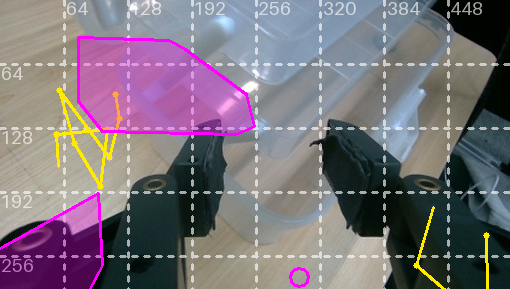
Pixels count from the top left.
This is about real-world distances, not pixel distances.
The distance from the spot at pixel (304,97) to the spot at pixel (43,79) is 0.314 m.
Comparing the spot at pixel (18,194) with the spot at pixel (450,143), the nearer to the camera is the spot at pixel (18,194).
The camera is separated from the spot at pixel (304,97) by 0.341 m.
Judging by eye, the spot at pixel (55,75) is 0.304 m from the camera.
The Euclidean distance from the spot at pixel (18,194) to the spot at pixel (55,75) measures 0.147 m.
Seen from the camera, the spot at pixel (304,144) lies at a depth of 0.304 m.
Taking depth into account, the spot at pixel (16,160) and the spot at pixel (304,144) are 0.293 m apart.
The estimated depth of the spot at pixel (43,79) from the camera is 0.299 m.
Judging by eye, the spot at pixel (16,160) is 0.247 m from the camera.
